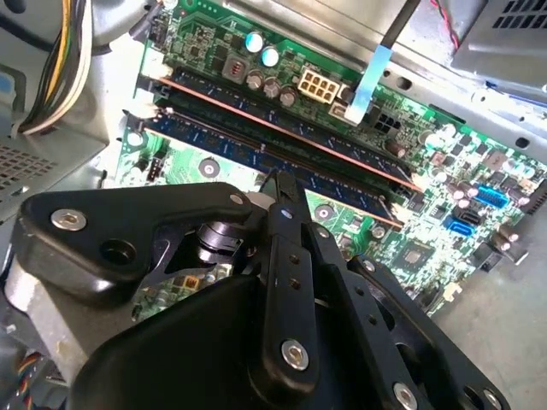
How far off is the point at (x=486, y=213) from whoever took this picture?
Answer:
8.4 inches.
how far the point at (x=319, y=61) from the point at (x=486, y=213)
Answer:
5.7 inches.
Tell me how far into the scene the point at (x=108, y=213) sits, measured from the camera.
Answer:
3.0 inches.
